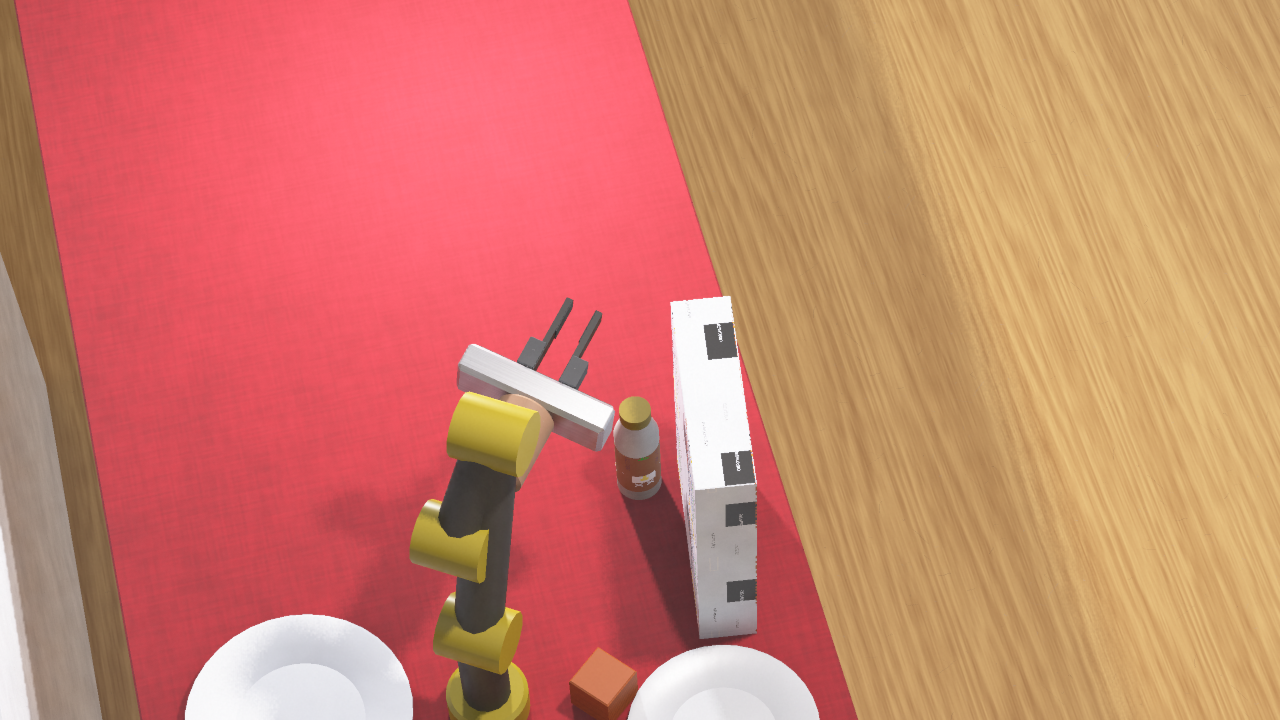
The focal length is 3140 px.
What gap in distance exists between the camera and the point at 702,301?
2.828 m

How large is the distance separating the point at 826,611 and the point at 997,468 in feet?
0.988

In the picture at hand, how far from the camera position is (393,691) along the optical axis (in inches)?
114.49

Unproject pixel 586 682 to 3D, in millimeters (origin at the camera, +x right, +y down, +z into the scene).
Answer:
(-49, 295, 2872)

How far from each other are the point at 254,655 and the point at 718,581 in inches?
17.55

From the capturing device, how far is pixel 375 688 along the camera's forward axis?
291.5 cm

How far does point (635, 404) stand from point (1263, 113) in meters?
1.628

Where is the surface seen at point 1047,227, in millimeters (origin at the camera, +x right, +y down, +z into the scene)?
(542, -176, 4178)

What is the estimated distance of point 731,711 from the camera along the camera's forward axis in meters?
2.896

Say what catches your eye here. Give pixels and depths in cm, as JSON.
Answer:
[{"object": "cube", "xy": [603, 686], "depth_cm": 286.9}, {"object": "bottle", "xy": [637, 450], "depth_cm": 295.6}]

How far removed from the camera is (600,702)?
2.862 m

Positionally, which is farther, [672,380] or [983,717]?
[983,717]

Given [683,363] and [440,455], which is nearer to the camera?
[683,363]

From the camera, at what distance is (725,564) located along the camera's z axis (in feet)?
9.289

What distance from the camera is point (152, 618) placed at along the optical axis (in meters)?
2.975

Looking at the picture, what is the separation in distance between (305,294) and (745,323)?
1046 mm

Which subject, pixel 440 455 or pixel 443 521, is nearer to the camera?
pixel 443 521

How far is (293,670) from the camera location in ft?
9.627
